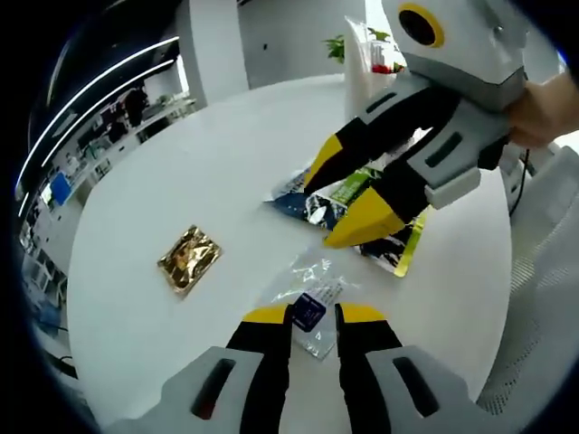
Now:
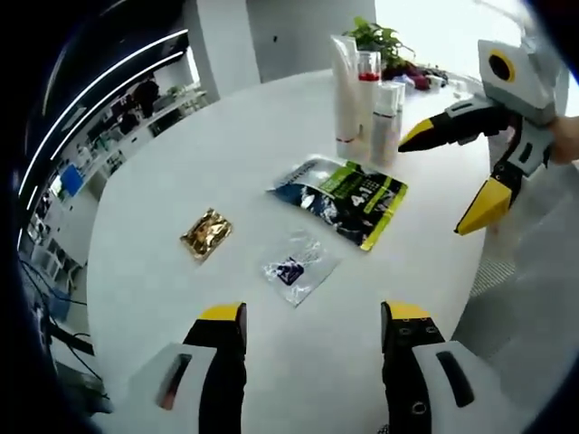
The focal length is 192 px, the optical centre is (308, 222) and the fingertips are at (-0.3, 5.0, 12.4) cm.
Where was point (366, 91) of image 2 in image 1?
[379, 85]
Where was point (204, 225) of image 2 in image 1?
[184, 247]
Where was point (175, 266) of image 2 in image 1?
[151, 301]
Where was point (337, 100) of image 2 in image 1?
[350, 95]
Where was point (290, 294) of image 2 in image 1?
[311, 343]
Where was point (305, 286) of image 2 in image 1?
[330, 332]
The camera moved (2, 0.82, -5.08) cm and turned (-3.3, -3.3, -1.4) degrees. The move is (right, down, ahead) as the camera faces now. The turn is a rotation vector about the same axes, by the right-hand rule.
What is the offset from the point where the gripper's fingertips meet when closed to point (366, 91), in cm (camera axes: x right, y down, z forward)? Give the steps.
In image 1: (379, 85)
Lens distortion: too large to triangulate
Estimated depth ≈ 21.5 cm
Right of the camera ≈ 8.2 cm
Down from the camera ≈ -18.5 cm
From the fingertips = (right, down, depth) - fingertips = (8.2, -18.5, 21.5) - (-0.3, 5.0, 12.4) = (8.5, -23.5, 9.1) cm
Between the fingers? no
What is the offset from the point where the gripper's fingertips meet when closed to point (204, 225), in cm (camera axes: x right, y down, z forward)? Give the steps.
In image 1: (184, 247)
Lens distortion: too large to triangulate
Estimated depth ≈ 22.9 cm
Right of the camera ≈ -14.0 cm
Down from the camera ≈ 0.3 cm
From the fingertips = (right, down, depth) - fingertips = (-14.0, 0.3, 22.9) - (-0.3, 5.0, 12.4) = (-13.7, -4.7, 10.5) cm
Between the fingers? no
